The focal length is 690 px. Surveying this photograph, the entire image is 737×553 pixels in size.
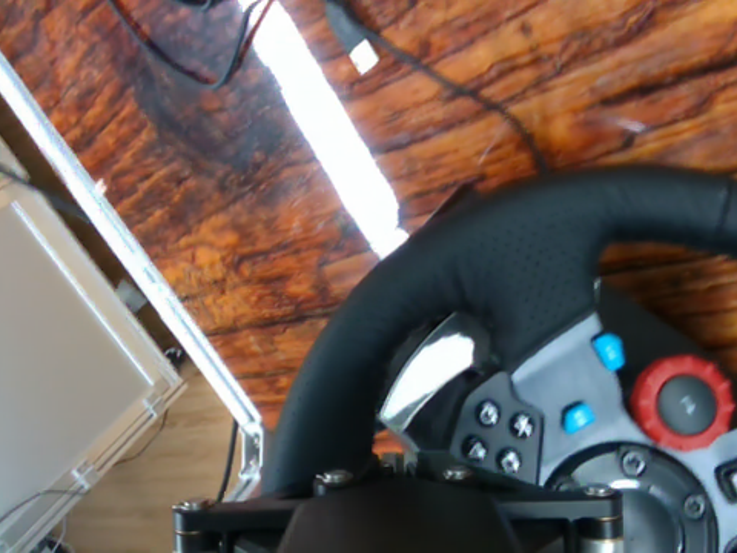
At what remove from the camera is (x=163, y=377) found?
2110 mm

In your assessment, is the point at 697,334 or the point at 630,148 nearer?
the point at 630,148

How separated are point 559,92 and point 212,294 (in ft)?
1.075

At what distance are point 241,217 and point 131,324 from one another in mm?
1696

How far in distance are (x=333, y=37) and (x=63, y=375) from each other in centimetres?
174.4

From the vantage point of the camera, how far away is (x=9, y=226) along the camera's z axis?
6.145ft

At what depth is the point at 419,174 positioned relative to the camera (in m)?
0.411

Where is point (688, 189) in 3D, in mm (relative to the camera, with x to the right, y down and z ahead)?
(115, -31, 245)

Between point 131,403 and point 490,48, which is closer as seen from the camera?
point 490,48

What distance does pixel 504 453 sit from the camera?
0.827 feet

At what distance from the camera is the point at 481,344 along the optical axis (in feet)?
0.834

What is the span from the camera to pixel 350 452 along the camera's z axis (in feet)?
0.829

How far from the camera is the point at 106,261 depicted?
205.9cm

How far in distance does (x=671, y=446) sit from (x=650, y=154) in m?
0.157

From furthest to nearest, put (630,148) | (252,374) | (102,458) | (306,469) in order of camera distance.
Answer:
(102,458) → (252,374) → (630,148) → (306,469)

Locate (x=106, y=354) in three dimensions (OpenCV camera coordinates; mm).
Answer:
(-735, 218, 1994)

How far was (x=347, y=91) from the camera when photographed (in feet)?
1.320

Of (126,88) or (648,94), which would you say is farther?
(126,88)

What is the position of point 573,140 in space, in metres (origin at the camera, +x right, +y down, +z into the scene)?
(0.106, -0.070, 0.356)

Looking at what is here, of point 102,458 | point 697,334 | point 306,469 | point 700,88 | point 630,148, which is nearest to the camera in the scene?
point 306,469

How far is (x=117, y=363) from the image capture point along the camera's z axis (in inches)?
79.10

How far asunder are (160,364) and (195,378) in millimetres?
112

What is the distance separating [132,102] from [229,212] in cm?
9.7
